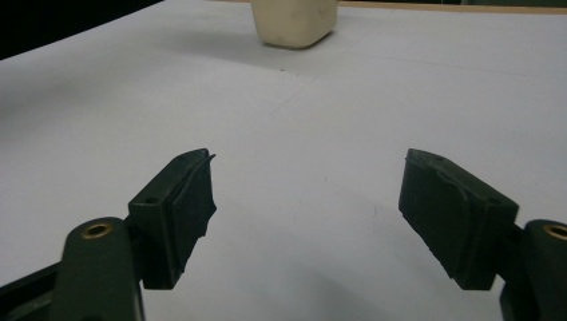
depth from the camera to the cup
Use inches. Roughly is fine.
12 in
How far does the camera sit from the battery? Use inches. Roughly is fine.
I don't see any battery in this image.
